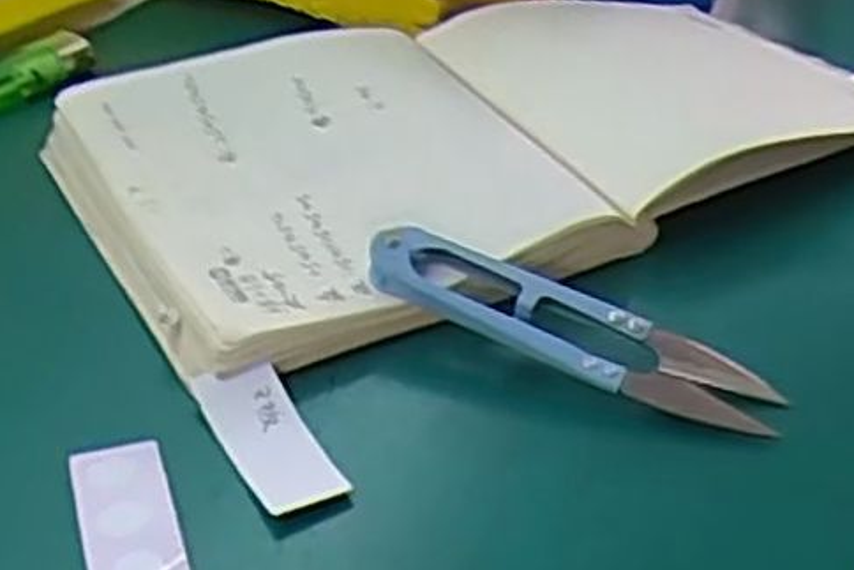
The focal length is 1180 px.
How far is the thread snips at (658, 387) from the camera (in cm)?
28.2
